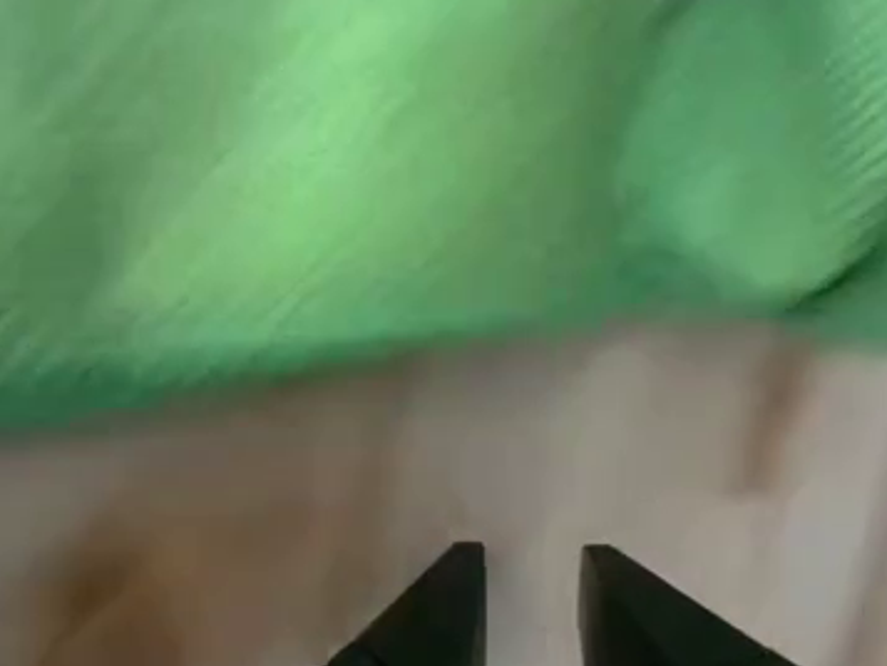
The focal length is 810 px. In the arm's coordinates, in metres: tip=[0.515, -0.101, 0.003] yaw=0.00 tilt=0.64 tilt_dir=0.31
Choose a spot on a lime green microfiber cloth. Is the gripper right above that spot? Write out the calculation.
Lime green microfiber cloth: at (294, 192)
Where the gripper would land: (526, 575)
Error right in the image ≈ -0.034 m
Error up in the image ≈ 0.049 m
Image right, in the arm's axes = (cos(yaw), sin(yaw)) = (cos(0.00), sin(0.00)) = (1.000, 0.000)
Image up, in the arm's axes = (-sin(yaw), cos(yaw)) = (0.000, 1.000)
Move = error right · image right + error up · image up = -0.034 · (1.000, 0.000) + 0.049 · (0.000, 1.000) = (-0.034, 0.049) m
New position = tip + move = (0.515, -0.101) + (-0.034, 0.049) = (0.481, -0.052) m
Length of the move = √((-0.034)² + 0.049²) = 0.060 m
Lined up (within 0.02 m)? 0.060 ≥ 0.02, so no
